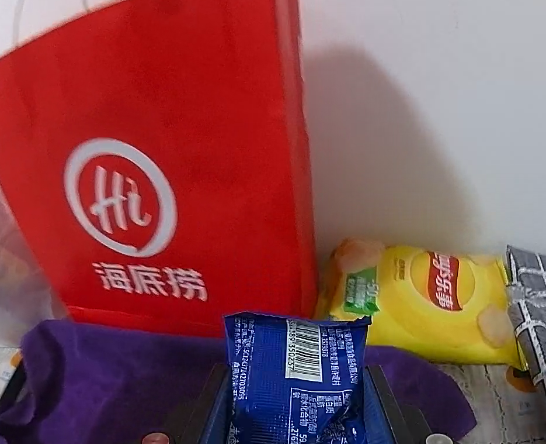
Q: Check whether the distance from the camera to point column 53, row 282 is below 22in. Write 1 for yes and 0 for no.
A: 1
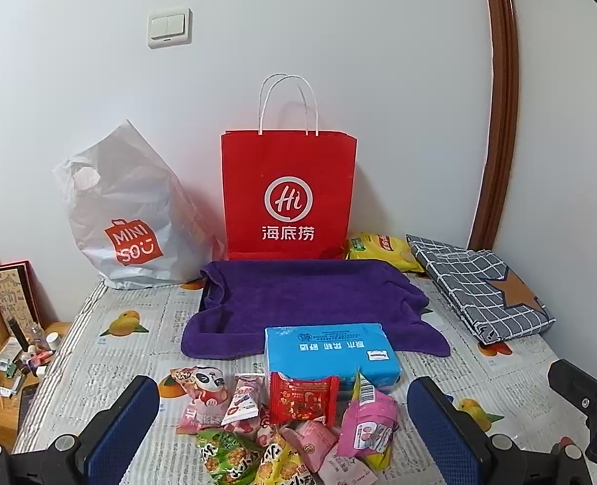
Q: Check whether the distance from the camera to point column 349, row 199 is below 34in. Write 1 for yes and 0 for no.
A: 1
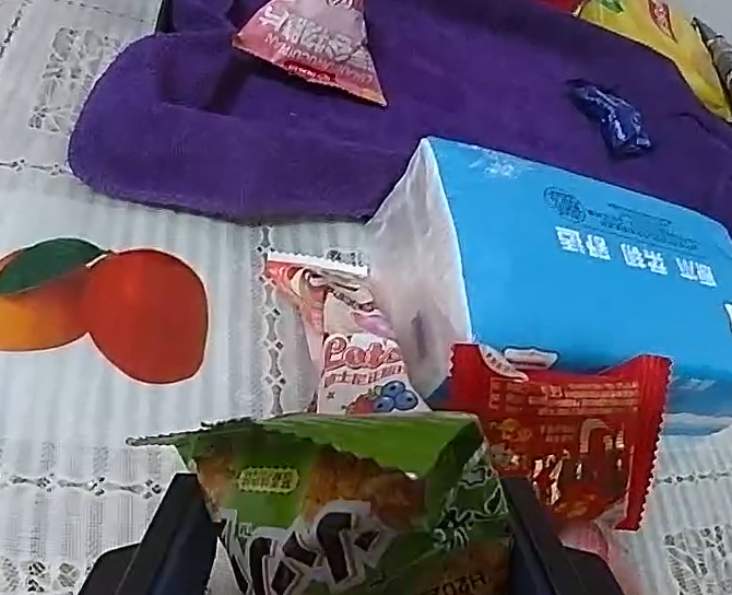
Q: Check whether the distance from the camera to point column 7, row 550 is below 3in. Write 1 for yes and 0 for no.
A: 0
